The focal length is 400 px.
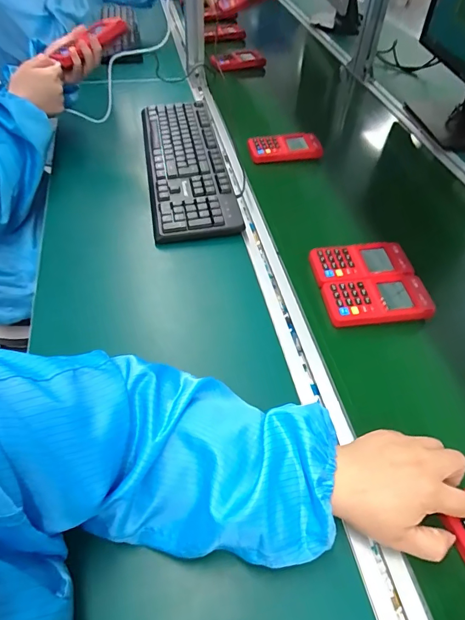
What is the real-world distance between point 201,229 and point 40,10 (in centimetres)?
81.4

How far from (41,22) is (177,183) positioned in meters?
0.695

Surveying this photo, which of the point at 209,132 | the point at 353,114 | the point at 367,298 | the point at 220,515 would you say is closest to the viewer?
the point at 220,515

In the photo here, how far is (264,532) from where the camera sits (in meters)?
0.296

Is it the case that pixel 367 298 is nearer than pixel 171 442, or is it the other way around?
pixel 171 442

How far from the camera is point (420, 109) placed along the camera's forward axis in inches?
46.53

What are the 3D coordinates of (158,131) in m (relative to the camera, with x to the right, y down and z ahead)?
(-0.148, -0.356, 0.832)

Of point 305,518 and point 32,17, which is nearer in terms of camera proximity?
point 305,518

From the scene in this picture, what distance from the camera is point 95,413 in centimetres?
29.1

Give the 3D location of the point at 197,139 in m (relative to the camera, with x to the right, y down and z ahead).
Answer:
(-0.066, -0.328, 0.799)

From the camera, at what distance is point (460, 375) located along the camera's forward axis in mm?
2010

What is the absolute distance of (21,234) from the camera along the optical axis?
0.762 m

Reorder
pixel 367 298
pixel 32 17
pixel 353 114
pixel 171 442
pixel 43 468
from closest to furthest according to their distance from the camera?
pixel 43 468 → pixel 171 442 → pixel 367 298 → pixel 32 17 → pixel 353 114

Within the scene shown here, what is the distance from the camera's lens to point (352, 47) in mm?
1189

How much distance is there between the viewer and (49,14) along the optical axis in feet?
3.316

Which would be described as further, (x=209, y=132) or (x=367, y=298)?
(x=209, y=132)

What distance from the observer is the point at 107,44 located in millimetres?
779

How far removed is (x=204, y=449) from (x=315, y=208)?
5.195 ft

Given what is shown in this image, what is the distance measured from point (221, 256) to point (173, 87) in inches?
25.91

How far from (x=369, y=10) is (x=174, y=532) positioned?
1272 millimetres

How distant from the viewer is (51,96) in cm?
73.4

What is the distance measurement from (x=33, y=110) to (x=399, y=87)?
3.192 feet

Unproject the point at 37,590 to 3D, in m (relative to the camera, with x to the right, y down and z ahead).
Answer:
(-0.115, 0.166, 0.233)
